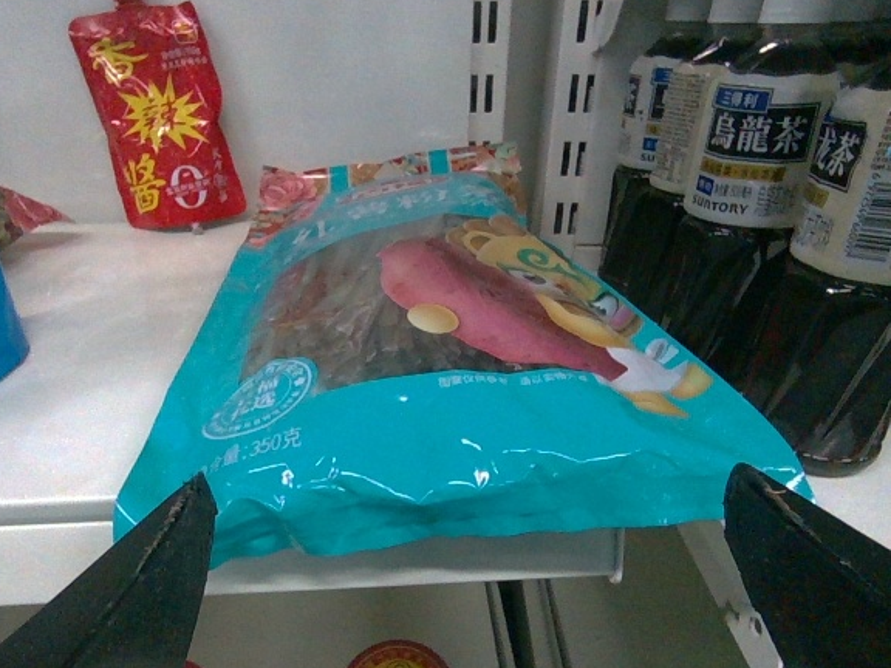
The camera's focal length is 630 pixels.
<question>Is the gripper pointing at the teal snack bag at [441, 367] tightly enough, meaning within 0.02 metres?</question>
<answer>No</answer>
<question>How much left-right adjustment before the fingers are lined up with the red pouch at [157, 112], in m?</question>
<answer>Left by 0.186 metres</answer>
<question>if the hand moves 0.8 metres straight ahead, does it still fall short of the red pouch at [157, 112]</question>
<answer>No</answer>
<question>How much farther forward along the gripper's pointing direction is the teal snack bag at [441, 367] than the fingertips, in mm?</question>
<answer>Approx. 108 millimetres</answer>
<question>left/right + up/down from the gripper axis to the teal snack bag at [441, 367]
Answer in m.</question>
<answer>Right by 0.003 metres and down by 0.038 metres</answer>
